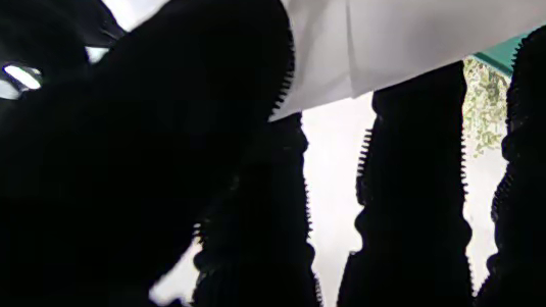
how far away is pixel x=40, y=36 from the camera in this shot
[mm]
195 mm.
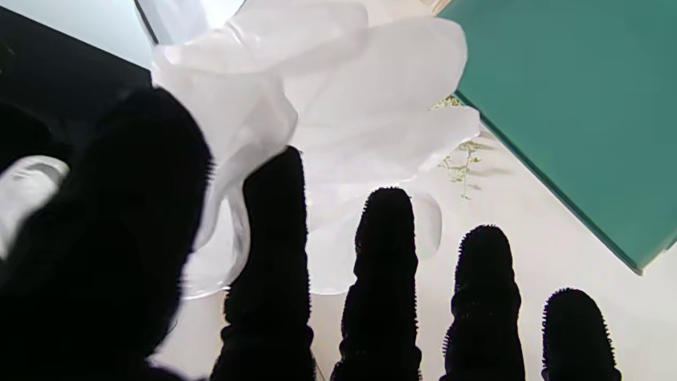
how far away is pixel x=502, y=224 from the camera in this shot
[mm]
638 mm.
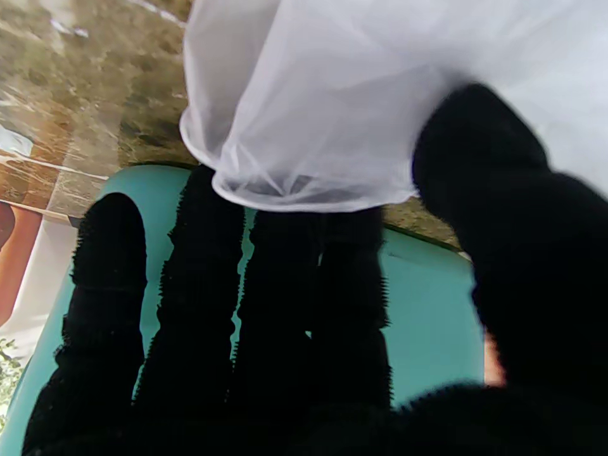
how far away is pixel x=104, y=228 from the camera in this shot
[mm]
98 mm.
